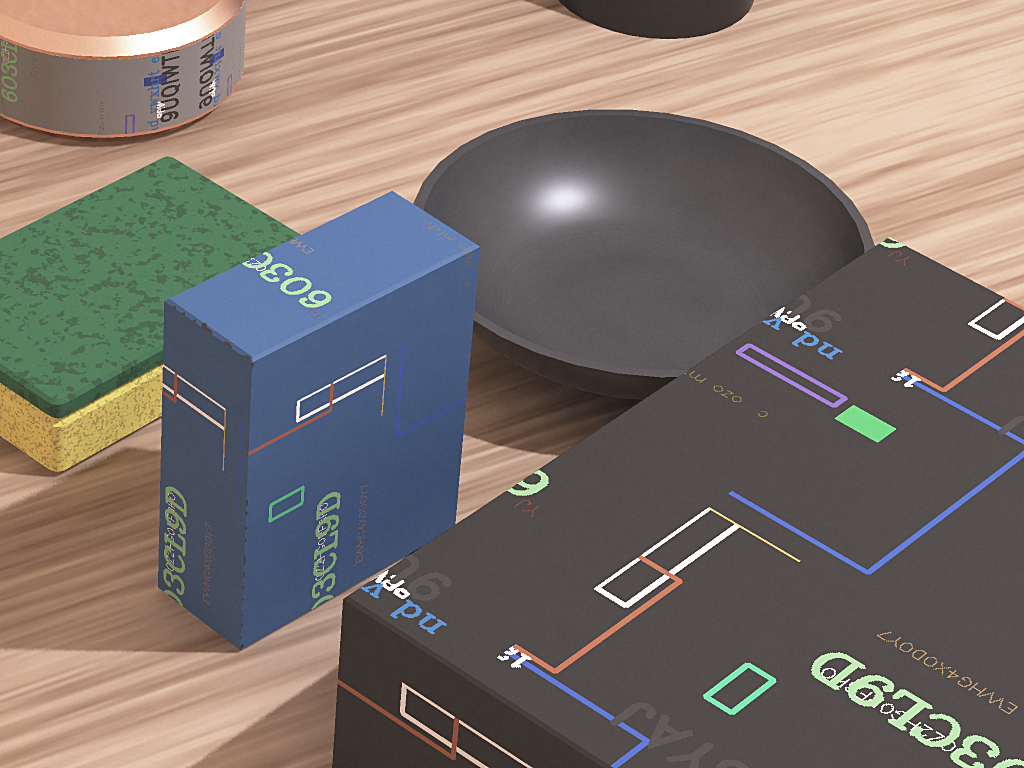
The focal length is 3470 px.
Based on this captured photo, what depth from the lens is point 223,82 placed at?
3.281 feet

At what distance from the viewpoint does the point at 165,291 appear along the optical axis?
35.20 inches

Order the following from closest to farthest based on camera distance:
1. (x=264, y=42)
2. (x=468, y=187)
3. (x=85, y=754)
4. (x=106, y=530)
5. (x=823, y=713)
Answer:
(x=823, y=713)
(x=85, y=754)
(x=106, y=530)
(x=468, y=187)
(x=264, y=42)

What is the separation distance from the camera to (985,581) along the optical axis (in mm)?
777

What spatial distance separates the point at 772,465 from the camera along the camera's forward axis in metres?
0.81

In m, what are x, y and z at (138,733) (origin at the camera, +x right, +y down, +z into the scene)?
(-0.086, 0.080, 0.797)

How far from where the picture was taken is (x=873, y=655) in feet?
2.48

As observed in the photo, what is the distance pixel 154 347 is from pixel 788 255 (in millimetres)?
185

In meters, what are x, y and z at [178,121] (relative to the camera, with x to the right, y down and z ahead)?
(-0.095, -0.075, 0.991)

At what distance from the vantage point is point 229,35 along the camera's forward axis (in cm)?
99.3

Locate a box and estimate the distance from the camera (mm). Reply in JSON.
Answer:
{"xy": [313, 415], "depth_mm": 796}

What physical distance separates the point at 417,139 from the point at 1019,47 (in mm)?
199

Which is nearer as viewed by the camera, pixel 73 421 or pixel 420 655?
pixel 420 655

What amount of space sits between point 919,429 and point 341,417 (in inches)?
5.39

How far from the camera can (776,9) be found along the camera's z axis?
1.08 metres

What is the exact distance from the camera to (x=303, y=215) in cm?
96.9

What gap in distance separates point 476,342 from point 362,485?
11.2 centimetres

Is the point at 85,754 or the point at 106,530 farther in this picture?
the point at 106,530
